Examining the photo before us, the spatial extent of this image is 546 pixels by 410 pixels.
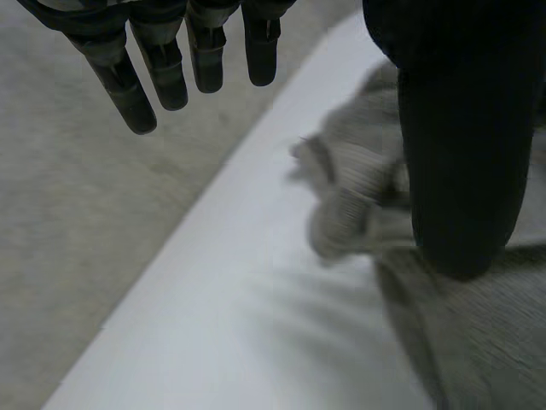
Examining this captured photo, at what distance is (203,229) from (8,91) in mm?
395

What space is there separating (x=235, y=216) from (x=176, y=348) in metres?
0.22

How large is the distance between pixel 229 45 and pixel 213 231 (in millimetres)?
470

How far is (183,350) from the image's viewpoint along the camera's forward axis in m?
0.39

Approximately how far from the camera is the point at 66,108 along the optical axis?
59.8 centimetres

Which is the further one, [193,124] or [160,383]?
[193,124]

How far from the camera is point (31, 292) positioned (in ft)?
1.88

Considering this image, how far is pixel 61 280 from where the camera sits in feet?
1.96

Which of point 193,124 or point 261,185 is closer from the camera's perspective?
point 261,185

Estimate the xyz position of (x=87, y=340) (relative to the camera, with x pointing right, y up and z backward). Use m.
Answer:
(-0.348, -0.247, -0.620)

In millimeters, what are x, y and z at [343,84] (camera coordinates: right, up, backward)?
(133, 237, -640)

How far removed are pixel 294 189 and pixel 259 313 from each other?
7.30 inches

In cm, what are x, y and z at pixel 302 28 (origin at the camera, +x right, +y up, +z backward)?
(7.8, 48.7, -90.4)

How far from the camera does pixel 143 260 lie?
0.68 m

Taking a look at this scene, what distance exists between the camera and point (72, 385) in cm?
55.2

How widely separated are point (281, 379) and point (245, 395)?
0.130 feet

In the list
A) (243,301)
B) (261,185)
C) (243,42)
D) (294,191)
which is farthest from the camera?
(243,42)

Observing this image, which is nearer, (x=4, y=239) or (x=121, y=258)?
(x=4, y=239)

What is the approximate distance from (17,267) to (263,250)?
44.7 centimetres

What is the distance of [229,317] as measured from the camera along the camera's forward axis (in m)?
0.37

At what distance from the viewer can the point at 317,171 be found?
386mm

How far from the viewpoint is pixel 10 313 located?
21.89 inches

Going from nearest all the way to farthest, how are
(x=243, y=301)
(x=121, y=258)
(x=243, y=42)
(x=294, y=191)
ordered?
(x=243, y=301)
(x=294, y=191)
(x=121, y=258)
(x=243, y=42)
